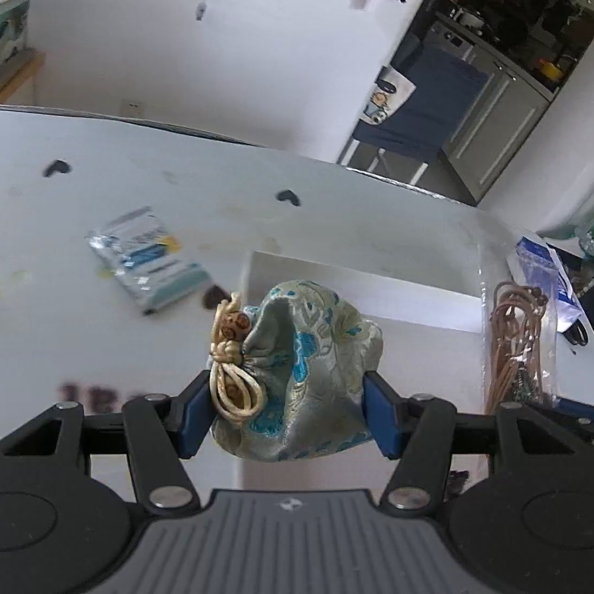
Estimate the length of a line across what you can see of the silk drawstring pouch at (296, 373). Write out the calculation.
True size ≈ 6.3 cm
Edge pixels: (296, 280), (296, 459)
Apparent size = 459 - 280 = 179 px
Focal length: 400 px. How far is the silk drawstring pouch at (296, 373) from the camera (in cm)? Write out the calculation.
Distance = focal length · true size / apparent size = 400 · 6.3 / 179 = 14.1 cm
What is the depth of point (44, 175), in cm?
34.1
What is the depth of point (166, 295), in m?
0.305
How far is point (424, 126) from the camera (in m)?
1.379
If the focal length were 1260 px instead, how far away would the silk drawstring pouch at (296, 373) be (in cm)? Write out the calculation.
Distance = focal length · true size / apparent size = 1260 · 6.3 / 179 = 44.3 cm
